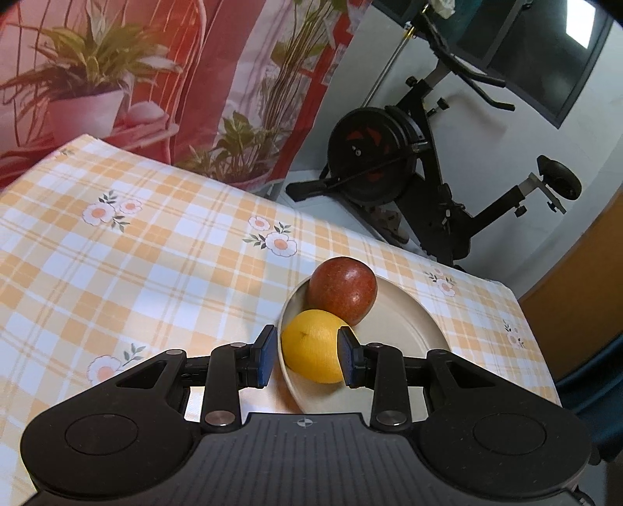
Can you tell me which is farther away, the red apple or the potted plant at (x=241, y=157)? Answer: The potted plant is farther.
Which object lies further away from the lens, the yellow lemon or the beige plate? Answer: My answer is the beige plate.
